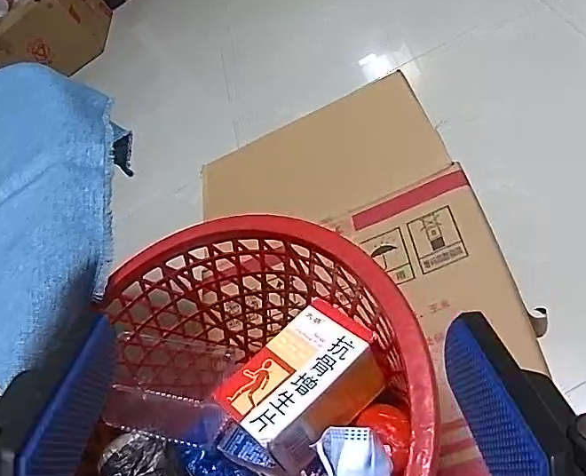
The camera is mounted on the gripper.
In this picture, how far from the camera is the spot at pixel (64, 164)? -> 360 mm
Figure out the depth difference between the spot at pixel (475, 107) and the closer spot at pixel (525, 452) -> 960 mm
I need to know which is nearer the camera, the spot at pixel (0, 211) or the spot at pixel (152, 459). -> The spot at pixel (152, 459)
